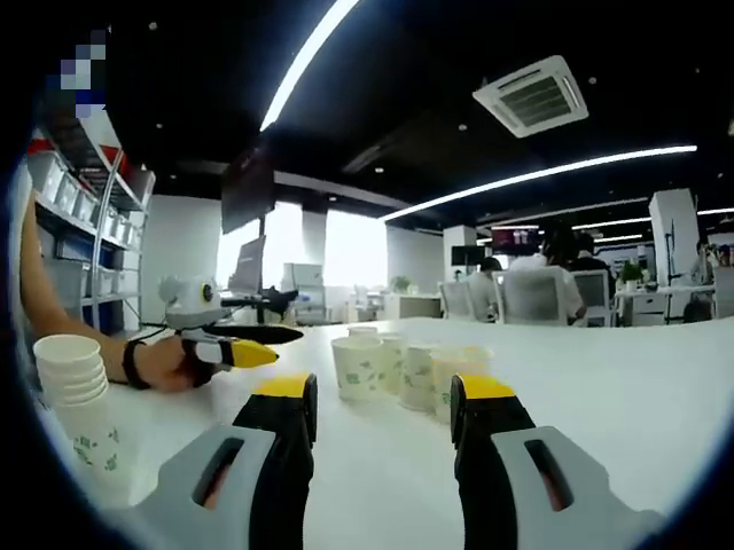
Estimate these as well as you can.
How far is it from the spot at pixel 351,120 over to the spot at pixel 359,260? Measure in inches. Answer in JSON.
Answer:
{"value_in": 140.2}
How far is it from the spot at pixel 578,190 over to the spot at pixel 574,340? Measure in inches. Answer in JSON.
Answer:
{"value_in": 197.6}
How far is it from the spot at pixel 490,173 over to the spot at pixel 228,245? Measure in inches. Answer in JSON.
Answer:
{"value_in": 198.8}
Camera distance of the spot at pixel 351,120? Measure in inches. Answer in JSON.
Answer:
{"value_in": 105.3}
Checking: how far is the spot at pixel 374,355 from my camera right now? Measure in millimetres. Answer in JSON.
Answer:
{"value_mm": 292}
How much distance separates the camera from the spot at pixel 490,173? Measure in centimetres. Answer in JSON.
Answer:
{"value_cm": 369.2}
